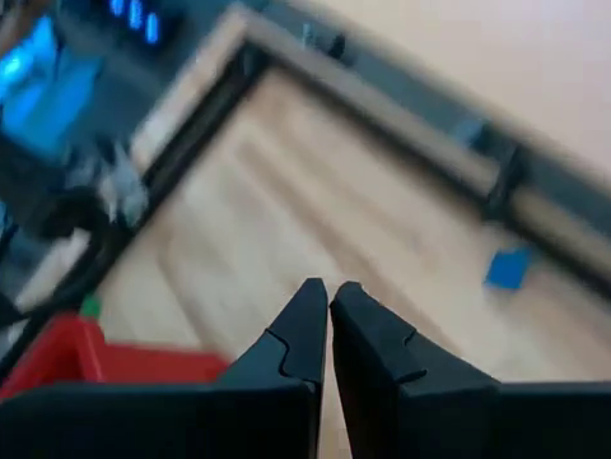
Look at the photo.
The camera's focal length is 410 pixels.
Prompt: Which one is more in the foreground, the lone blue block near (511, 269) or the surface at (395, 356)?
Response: The surface at (395, 356)

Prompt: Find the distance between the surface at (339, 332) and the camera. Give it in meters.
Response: 0.09 meters

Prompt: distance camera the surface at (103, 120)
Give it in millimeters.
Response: 2685 millimeters

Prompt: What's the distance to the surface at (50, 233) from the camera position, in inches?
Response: 22 inches

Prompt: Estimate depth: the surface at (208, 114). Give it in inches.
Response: 26 inches

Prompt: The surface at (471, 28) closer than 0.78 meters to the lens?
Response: Yes

